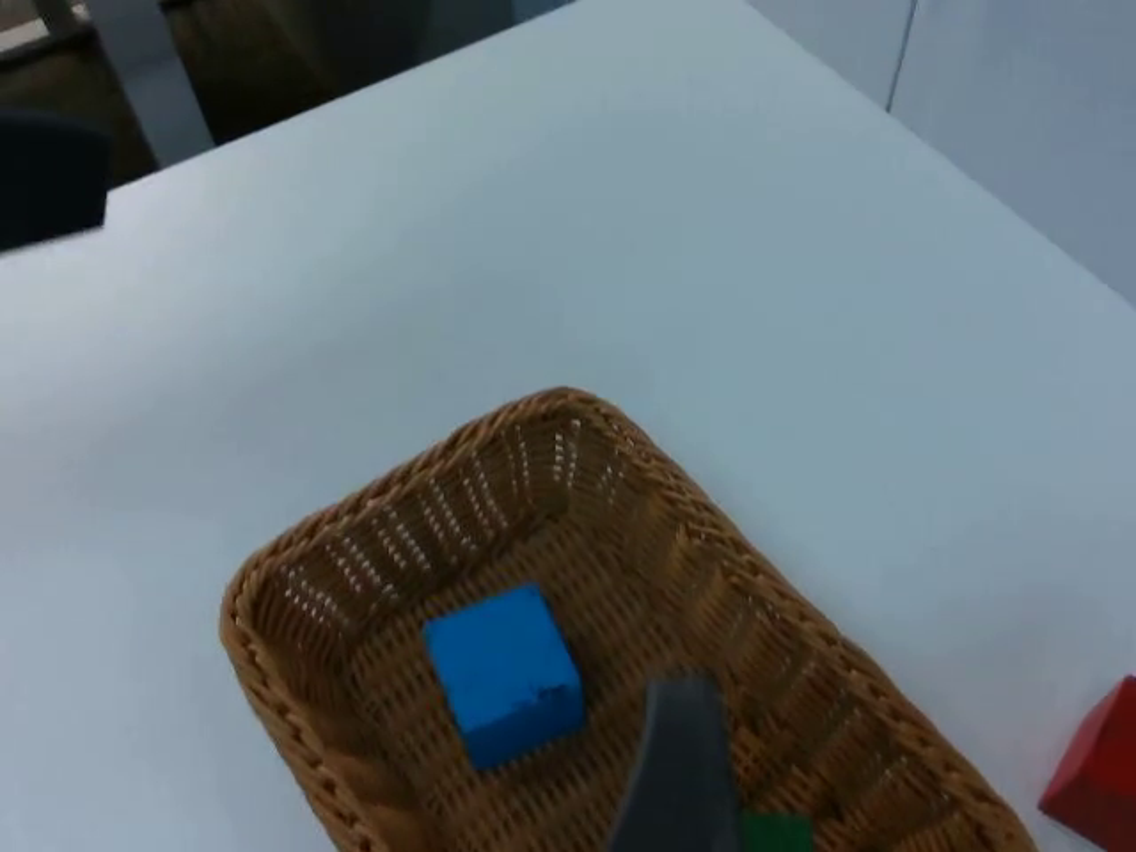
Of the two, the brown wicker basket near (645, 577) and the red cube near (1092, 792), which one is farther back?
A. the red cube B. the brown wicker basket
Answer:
B.
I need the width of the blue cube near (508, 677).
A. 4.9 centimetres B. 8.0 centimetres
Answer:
A.
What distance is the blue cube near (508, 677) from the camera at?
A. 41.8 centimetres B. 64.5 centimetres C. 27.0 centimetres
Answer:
A.
